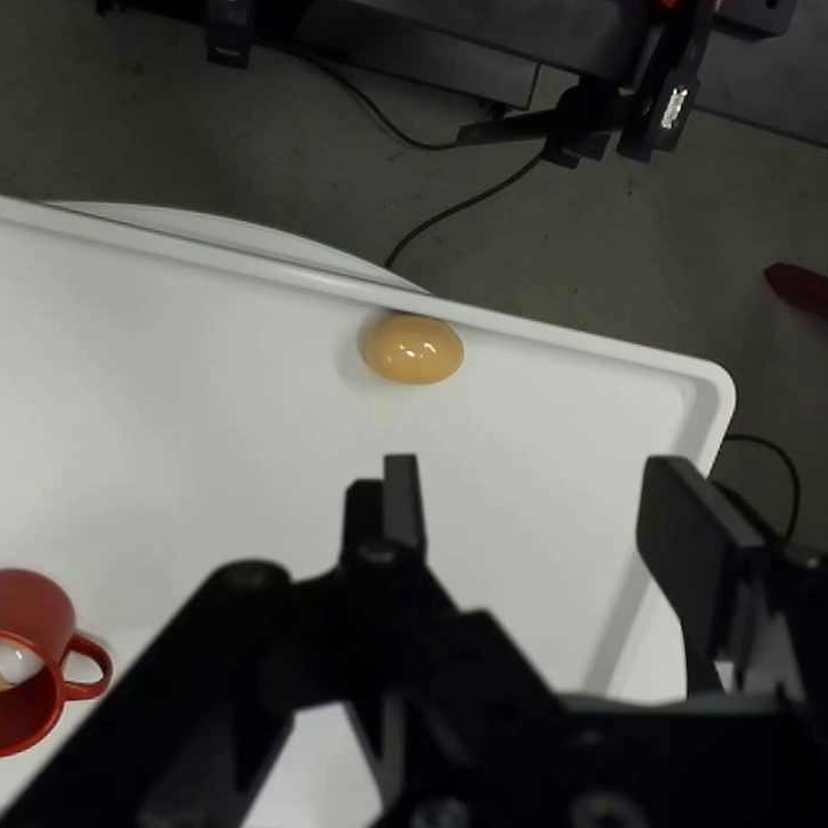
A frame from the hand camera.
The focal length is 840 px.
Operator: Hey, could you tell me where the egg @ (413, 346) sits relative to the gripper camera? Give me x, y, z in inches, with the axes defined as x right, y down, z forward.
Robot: 1.0, -1.7, 21.1
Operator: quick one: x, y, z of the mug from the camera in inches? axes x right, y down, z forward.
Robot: -9.1, 4.9, 21.4
